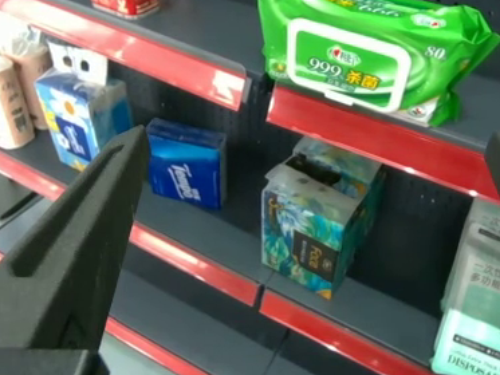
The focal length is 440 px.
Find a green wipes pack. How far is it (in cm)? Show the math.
Pixel: (373, 40)
Opposite edges: (261, 22), (471, 71)
Span in the image = sqrt((471 - 261)^2 + (71 - 22)^2) = 216 px
Physical span: about 19.3 cm
Depth = focal length * physical span / span in the image = 440 * 19.3 / 216 = 39.3 cm
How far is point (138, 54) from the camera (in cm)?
52.9
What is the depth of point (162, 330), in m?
1.062
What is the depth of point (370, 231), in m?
0.825
